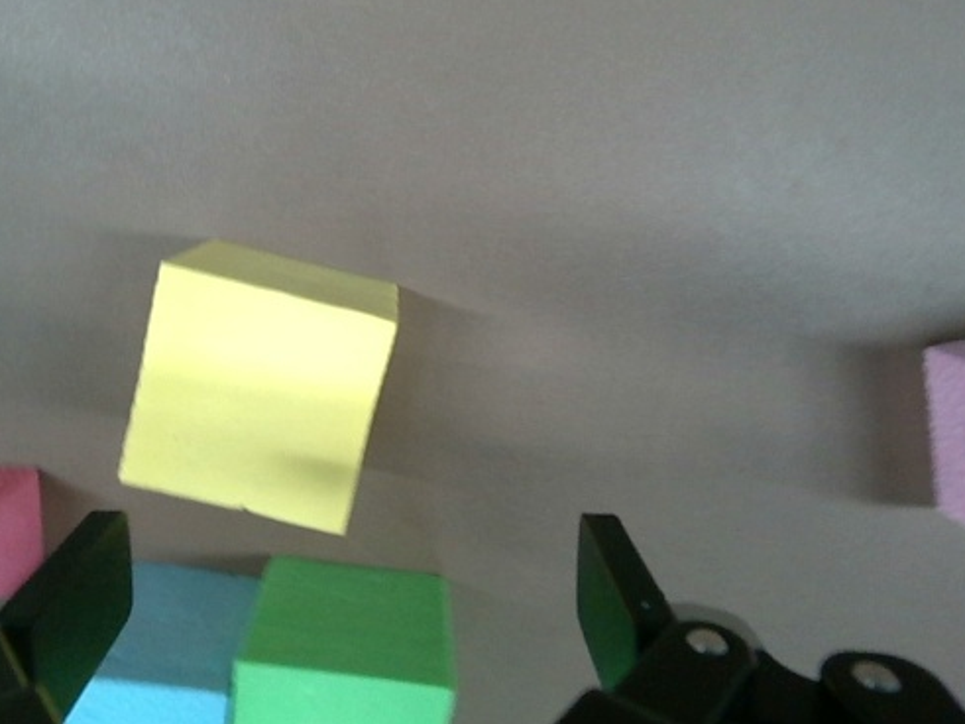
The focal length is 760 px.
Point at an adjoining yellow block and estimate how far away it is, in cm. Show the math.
Location: (266, 357)
Edges: (143, 355), (371, 409)
Span in the image = √((371 - 143)² + (409 - 355)²) = 234 px
Real span ≈ 6.0 cm
Depth = focal length · real span / span in the image = 760 · 6.0 / 234 = 19.5 cm
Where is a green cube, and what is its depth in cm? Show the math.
Location: (348, 644)
Edges: (246, 644), (451, 644)
Span in the image = 451 - 246 = 205 px
Real span ≈ 6.2 cm
Depth = focal length · real span / span in the image = 760 · 6.2 / 205 = 23.0 cm
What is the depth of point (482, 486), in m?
0.265
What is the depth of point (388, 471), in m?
0.264
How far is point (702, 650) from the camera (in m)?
0.103
